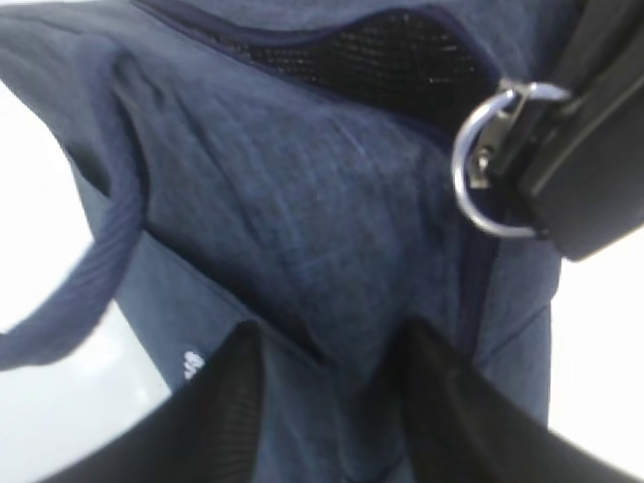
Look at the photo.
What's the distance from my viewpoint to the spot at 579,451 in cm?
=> 6.9 cm
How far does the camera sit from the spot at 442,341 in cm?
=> 10.5 cm
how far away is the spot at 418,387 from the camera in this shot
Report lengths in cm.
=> 9.9 cm
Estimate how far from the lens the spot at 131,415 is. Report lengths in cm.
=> 27.4 cm
